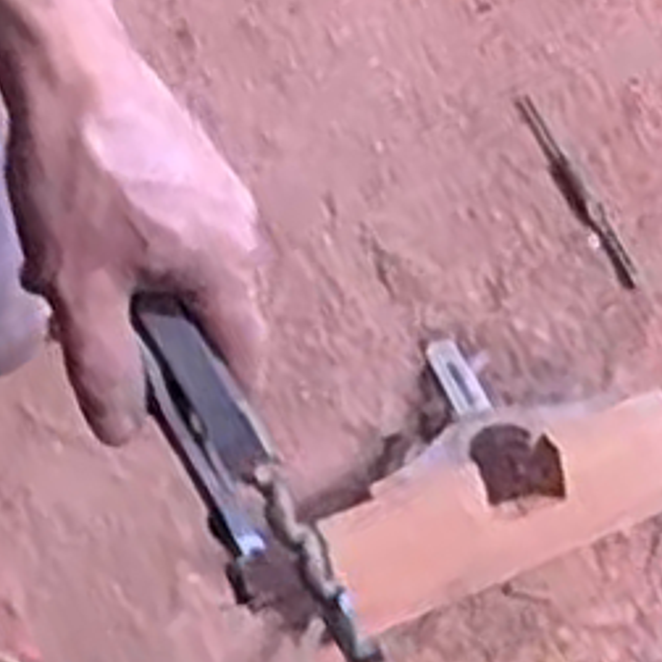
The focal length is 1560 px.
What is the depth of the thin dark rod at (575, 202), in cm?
144.5
